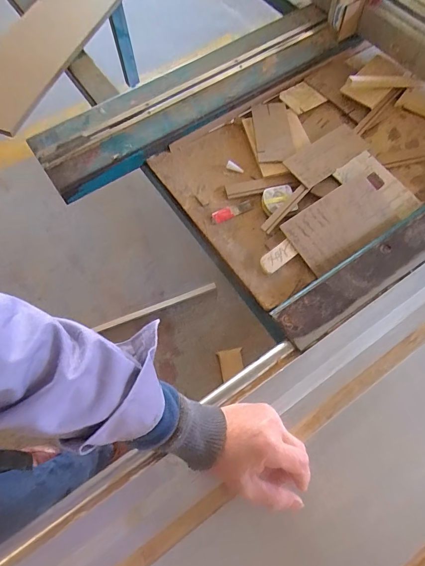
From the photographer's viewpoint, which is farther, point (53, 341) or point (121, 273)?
point (121, 273)

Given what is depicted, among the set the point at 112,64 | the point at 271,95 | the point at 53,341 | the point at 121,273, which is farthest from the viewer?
the point at 121,273

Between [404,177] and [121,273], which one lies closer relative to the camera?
[404,177]

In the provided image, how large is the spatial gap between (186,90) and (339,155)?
0.312 meters

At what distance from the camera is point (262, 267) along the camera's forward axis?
56.0cm

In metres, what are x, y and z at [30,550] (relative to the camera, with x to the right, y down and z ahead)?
(-0.204, 0.300, 0.400)

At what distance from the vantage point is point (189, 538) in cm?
40.0

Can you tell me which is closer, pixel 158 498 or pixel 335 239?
pixel 158 498

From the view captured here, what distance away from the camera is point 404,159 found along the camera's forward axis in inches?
24.88

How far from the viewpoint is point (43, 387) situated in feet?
0.960

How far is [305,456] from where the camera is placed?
37.1cm

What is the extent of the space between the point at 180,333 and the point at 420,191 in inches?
36.01

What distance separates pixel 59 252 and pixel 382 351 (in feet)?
4.531

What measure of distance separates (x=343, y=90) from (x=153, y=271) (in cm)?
99.3

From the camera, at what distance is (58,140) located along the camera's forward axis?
0.625 meters

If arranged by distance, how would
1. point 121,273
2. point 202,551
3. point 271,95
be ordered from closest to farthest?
point 202,551 < point 271,95 < point 121,273

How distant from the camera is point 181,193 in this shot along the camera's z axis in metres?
0.625

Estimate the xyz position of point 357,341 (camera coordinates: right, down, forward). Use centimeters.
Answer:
(19.5, 7.9, 48.0)

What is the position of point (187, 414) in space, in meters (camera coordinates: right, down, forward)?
(-0.026, 0.139, 0.376)

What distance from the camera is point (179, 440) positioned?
0.372m

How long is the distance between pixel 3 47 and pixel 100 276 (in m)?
0.824

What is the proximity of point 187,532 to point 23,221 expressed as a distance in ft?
4.823

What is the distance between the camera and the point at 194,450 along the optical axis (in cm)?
38.7
